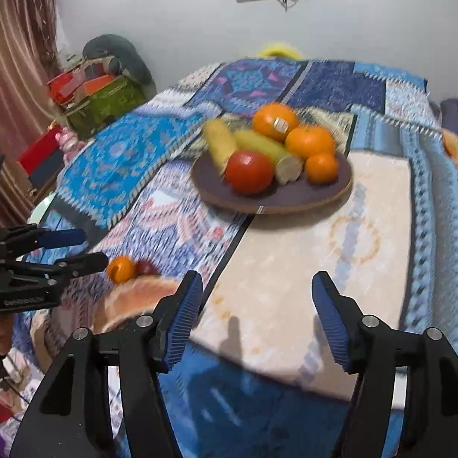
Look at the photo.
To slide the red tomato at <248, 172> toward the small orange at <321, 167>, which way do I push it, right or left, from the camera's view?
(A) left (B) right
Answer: (B) right
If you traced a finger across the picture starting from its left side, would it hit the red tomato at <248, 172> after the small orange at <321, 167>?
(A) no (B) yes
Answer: (A) no
